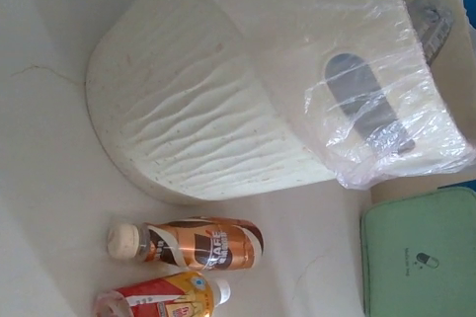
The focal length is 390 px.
Operator: To hold on to the red-labelled bottle @ column 155, row 314 for as long as possible while panning, which way should the camera go, right or left?
Robot: left
Operator: Scanning the photo bottom row first and moving up, which gets encountered later, the red-labelled bottle @ column 155, row 314 or the brown-labelled bottle @ column 196, row 245?
Robot: the brown-labelled bottle
